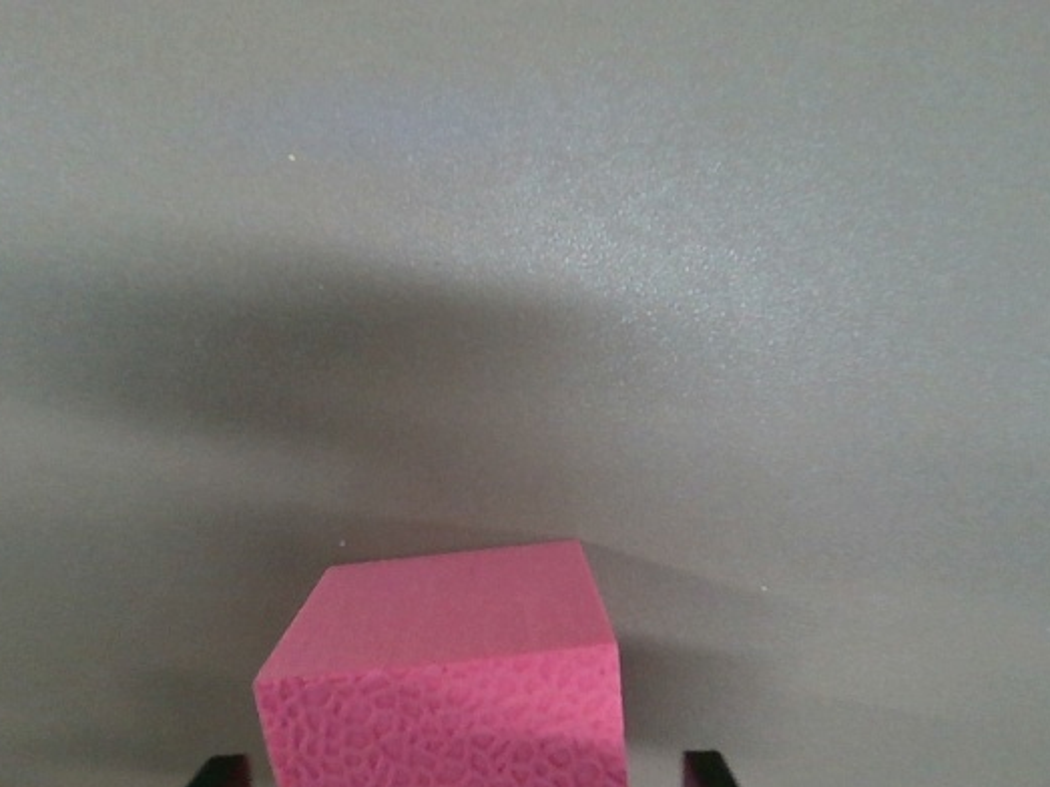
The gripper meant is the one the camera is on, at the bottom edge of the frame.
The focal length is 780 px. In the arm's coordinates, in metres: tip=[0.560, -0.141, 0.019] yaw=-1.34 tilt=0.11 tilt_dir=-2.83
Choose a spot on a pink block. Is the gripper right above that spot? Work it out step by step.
Pink block: pixel (442, 711)
Spot straight below the gripper: (469, 767)
Error right in the picture ~ -0.002 m
Error up in the picture ~ 0.030 m
Picture right, in the arm's axes = (cos(yaw), sin(yaw)) = (cos(-1.34), sin(-1.34)) = (0.229, -0.973)
Picture up, in the arm's axes = (-sin(yaw), cos(yaw)) = (0.973, 0.229)
Move = error right * picture right + error up * picture up = -0.002 * (0.229, -0.973) + 0.030 * (0.973, 0.229) = (0.029, 0.009) m
New position = tip + move = (0.560, -0.141) + (0.029, 0.009) = (0.589, -0.132) m
Length of the move = sqrt(0.029**2 + 0.009**2) = 0.030 m
Lined up (within 0.02 m)? 0.030 >= 0.02, so no
